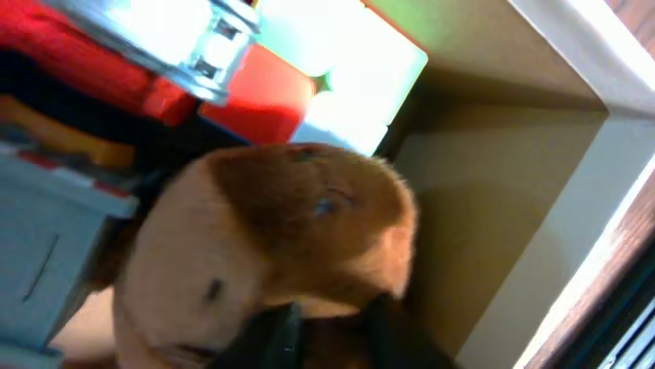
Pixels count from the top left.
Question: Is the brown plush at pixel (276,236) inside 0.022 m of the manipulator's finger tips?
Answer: No.

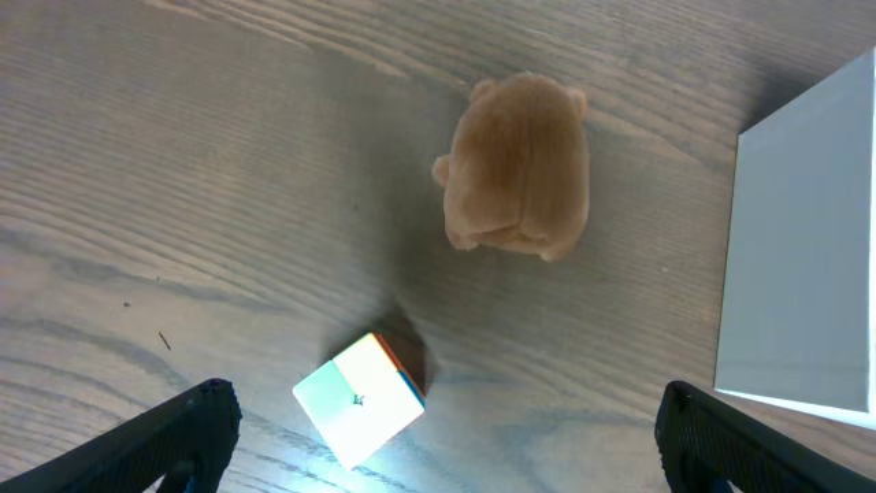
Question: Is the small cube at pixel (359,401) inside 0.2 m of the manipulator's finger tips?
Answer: Yes.

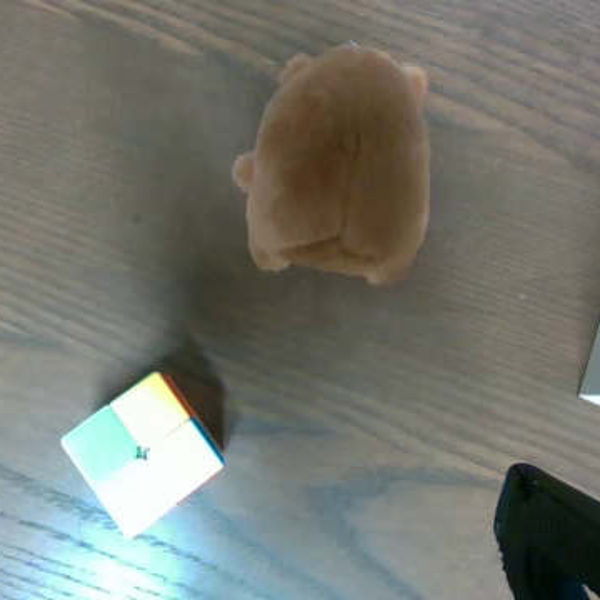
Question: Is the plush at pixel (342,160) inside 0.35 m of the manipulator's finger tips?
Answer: Yes.

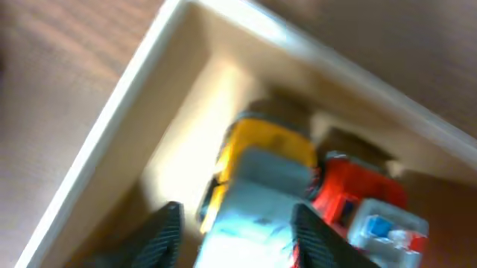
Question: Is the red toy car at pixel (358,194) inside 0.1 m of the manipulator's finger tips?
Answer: Yes.

